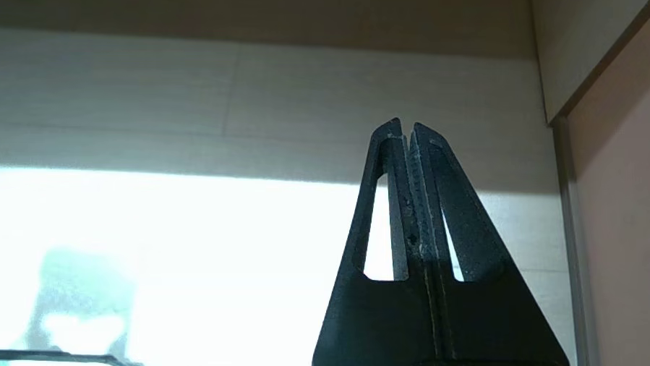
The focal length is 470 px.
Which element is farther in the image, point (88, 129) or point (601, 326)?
point (88, 129)

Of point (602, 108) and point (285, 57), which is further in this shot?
point (285, 57)

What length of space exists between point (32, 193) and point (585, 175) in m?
0.850

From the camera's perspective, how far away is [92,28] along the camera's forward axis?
2.897 feet

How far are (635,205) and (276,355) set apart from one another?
50.9 cm

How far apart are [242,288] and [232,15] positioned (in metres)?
0.505

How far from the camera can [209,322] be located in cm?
69.3

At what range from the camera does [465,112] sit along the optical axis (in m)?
0.792

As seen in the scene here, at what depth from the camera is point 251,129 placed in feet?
2.618

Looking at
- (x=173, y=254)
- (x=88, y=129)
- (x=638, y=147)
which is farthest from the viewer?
(x=88, y=129)

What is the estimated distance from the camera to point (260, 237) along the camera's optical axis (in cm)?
73.2

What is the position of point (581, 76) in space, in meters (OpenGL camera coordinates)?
(0.381, 0.158, -0.650)

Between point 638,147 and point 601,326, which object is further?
point 601,326

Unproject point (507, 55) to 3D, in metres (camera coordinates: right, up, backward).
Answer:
(0.341, 0.238, -0.830)

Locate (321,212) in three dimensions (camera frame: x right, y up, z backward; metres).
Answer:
(-0.004, -0.044, -0.741)

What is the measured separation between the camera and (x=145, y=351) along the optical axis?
684 millimetres

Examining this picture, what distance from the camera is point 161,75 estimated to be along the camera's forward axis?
2.763ft

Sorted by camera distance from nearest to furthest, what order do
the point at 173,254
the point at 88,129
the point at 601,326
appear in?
the point at 601,326 < the point at 173,254 < the point at 88,129

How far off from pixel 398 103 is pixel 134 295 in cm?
50.8

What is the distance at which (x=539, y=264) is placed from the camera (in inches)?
27.27

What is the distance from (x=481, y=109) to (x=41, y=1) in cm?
84.0

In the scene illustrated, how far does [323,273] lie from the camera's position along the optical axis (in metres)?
0.707

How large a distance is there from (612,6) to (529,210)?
1.053 feet
